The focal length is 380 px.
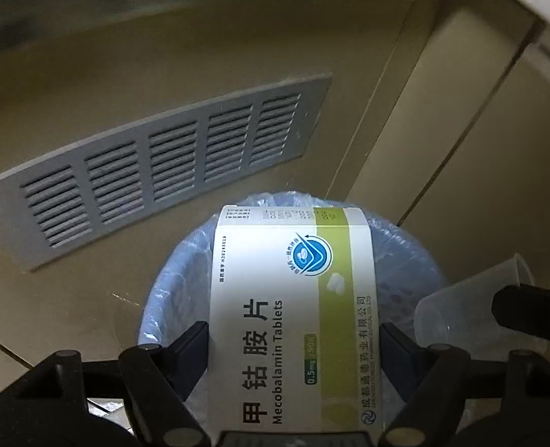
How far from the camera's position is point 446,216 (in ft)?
1.075

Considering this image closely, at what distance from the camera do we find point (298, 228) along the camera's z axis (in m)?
0.156

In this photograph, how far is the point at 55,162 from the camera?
0.527 ft

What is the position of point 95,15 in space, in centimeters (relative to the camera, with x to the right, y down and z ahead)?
(-6.9, -7.9, 11.7)

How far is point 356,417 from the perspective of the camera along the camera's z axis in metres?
0.124

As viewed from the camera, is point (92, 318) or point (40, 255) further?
point (92, 318)

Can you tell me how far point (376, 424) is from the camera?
0.401 ft

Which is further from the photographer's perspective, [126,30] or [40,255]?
[40,255]

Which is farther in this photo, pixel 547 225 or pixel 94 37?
pixel 547 225

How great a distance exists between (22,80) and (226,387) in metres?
0.144

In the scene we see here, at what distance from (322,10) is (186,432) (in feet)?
0.666

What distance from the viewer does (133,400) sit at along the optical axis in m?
0.074

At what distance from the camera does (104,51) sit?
134mm

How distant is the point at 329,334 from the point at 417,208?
0.257m

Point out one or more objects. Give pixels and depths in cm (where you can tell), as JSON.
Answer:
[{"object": "vent grille", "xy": [163, 169], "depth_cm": 21.6}, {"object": "lined bin", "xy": [173, 281], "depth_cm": 24.5}, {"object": "tablet box", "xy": [295, 322], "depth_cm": 13.9}, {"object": "plastic cup", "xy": [463, 322]}]

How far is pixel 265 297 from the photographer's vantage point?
0.144m

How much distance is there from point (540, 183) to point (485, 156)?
5.2cm

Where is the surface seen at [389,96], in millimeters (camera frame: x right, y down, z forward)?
(99, -112, 310)
